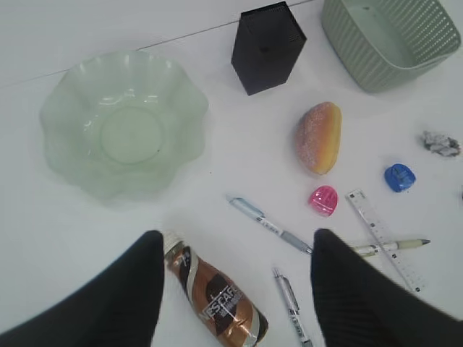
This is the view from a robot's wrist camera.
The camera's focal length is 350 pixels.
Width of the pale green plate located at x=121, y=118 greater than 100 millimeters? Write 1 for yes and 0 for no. 1
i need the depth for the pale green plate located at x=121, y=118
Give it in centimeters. 53.7 centimeters
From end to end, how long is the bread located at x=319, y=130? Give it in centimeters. 10.4 centimeters
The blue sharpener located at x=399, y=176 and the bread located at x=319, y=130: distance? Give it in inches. 5.8 inches
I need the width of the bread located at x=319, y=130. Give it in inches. 2.4 inches
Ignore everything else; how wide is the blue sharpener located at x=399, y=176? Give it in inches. 1.5 inches
